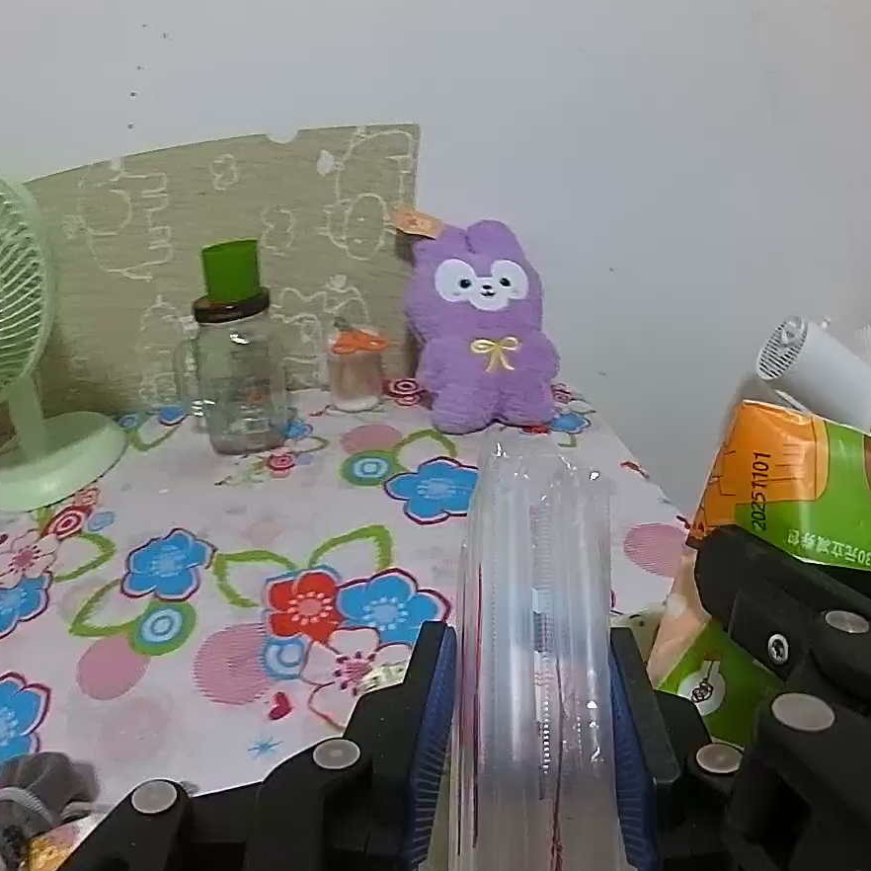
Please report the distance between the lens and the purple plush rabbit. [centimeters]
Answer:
That's 54.7 cm.
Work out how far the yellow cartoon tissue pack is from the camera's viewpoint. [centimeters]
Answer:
It's about 10.4 cm away.
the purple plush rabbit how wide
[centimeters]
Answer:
About 11.9 cm across.
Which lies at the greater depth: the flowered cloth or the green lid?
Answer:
That would be the green lid.
